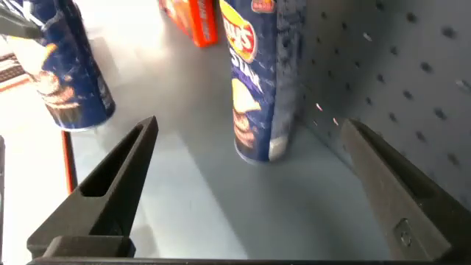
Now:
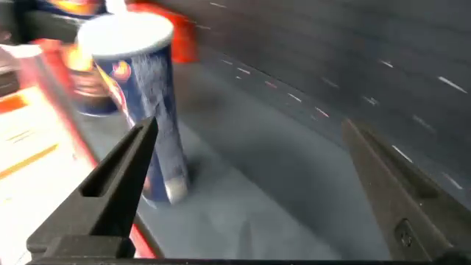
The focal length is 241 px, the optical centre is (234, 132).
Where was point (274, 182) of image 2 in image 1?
[277, 246]
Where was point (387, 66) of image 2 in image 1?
out of view
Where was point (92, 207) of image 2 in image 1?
on the gripper
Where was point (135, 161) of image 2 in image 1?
on the gripper
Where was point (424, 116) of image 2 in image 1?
out of view
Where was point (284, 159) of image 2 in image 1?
[301, 210]
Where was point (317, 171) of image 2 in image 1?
[346, 240]
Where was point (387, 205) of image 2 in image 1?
on the gripper
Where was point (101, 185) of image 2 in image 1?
on the gripper
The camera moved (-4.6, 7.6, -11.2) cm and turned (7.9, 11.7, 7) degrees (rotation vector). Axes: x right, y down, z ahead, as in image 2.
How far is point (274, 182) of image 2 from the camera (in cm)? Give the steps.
In image 1: (277, 246)
Lens distortion: small
Corrected for the turn = (277, 246) rotated by (-7.9, -11.7, -7) degrees = (245, 283)
Shift in y = 283 - 182 = 101 px
Pixels from centre = 283 - 132 = 151 px
Depth = (focal length * move down - pixels from centre * move ahead) / shift = (241 * 7.6 - 151 * (-11.2)) / 101 = (1831.6 - (-1691.2)) / 101 = 3522.8 / 101 = 34.9 cm
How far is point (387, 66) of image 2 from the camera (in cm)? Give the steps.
In image 1: out of view, so can't triangulate
Depth ≈ 29.8 cm
